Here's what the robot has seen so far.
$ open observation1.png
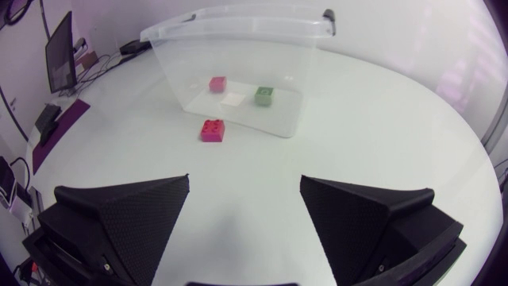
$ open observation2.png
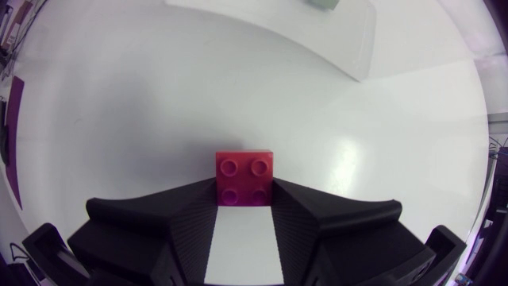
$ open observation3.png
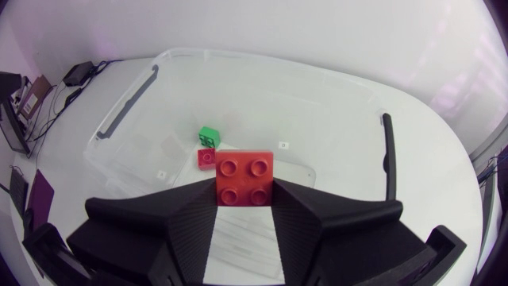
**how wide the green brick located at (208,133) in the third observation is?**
3.8 centimeters

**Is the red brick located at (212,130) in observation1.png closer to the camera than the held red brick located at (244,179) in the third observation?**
nope

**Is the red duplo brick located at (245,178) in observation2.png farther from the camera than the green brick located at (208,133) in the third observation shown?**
nope

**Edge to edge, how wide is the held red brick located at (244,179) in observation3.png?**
3.1 centimeters

